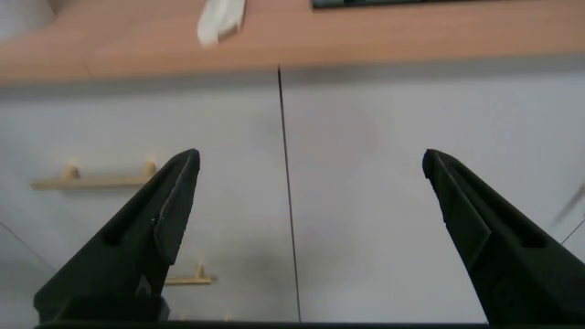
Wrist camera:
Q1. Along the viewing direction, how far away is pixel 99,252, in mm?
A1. ~71 millimetres

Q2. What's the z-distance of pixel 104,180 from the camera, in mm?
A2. ~369 millimetres

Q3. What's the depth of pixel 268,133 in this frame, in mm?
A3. ~342 millimetres

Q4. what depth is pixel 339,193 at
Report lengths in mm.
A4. ~429 millimetres

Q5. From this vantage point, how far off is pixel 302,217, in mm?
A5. ~466 millimetres

